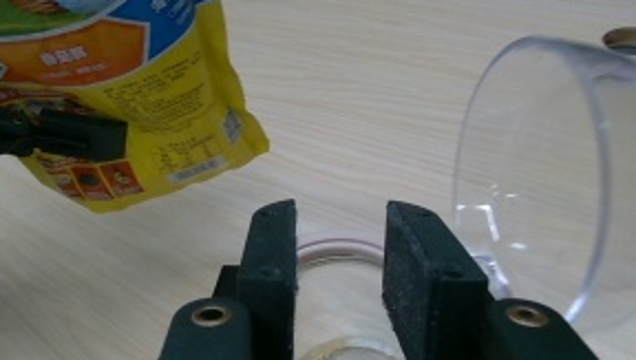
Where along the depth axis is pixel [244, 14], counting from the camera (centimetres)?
Pixel [244, 14] is at a depth of 58.8 centimetres.

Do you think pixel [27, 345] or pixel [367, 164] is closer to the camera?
Comparing how far pixel [27, 345] and pixel [367, 164] are from the camera, the nearer is pixel [27, 345].

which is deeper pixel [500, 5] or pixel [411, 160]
Between pixel [500, 5] and pixel [411, 160], the more distant from the lens is pixel [500, 5].

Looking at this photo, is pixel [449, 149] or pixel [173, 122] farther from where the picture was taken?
Of pixel [449, 149] and pixel [173, 122], the more remote from the camera is pixel [449, 149].

